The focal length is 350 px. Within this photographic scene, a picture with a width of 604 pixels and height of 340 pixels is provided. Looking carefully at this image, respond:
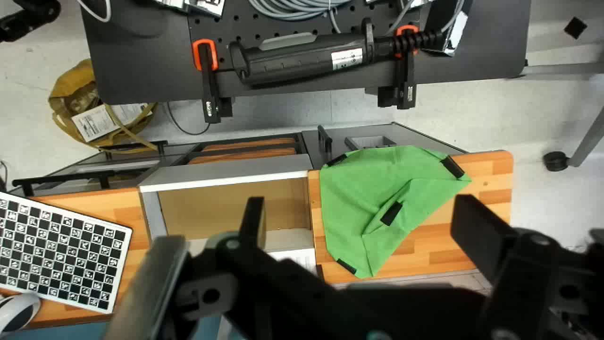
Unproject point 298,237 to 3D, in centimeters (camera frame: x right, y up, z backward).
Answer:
(-0.9, -15.0, -78.6)

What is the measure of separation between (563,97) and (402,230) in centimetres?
99.4

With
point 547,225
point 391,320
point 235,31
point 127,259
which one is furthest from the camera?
point 547,225

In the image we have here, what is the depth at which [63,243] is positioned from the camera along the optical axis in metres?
0.715

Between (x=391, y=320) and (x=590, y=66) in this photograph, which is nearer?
(x=391, y=320)

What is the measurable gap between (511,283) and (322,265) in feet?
2.210

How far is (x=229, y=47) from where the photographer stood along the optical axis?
23.65 inches

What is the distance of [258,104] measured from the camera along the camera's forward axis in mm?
1235

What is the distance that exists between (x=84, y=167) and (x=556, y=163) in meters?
1.554

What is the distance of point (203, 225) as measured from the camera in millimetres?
805

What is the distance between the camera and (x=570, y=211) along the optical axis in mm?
1368

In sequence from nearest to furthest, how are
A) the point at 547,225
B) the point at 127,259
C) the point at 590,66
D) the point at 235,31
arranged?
the point at 235,31 → the point at 127,259 → the point at 590,66 → the point at 547,225

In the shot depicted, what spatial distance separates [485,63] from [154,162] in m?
0.865

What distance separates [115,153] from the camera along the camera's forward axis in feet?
3.630

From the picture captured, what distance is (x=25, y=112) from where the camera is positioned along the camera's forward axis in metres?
1.224

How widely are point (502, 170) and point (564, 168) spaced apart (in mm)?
797

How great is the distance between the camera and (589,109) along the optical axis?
125.9 cm

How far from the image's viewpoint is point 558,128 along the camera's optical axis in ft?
4.189

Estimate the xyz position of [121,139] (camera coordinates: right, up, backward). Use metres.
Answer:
(-0.549, 0.096, -1.045)

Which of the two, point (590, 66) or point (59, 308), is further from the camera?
point (590, 66)

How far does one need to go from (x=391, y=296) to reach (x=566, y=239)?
5.542ft

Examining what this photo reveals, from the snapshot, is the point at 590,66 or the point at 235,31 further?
the point at 590,66

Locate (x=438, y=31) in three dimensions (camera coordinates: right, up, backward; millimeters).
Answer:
(231, 238, -591)
